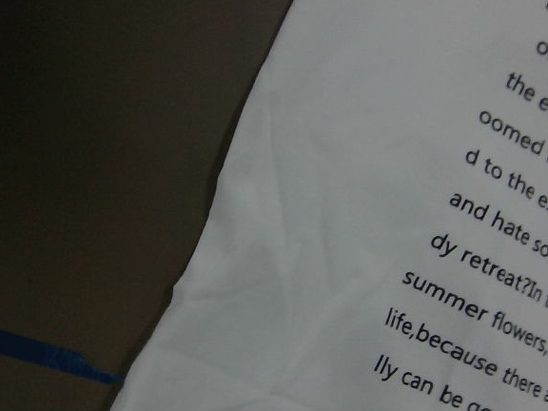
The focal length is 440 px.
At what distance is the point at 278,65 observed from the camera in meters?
0.179

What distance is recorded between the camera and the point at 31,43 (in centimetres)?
17.2

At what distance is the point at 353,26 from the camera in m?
0.180

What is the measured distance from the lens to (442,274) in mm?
191

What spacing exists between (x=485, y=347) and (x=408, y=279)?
47mm

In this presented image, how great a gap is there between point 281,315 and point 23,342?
0.104m

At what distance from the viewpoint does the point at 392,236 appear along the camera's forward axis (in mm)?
189

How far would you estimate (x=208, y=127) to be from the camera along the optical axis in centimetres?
17.7

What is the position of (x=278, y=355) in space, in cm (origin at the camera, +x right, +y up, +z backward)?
(0.2, -6.3, -18.6)

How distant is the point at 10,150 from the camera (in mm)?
174

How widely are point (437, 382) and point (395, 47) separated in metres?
0.145

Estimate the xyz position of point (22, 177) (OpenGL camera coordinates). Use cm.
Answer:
(-9.9, 1.1, -17.4)

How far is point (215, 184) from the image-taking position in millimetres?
178

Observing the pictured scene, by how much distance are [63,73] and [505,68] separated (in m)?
0.181

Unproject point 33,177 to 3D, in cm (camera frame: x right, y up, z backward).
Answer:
(-9.4, 1.1, -17.4)

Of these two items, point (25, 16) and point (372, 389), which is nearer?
point (25, 16)

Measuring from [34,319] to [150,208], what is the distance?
0.211ft

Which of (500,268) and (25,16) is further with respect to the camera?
(500,268)

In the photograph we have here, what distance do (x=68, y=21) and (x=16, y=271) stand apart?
10.0 cm

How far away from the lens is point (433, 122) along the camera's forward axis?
0.187m
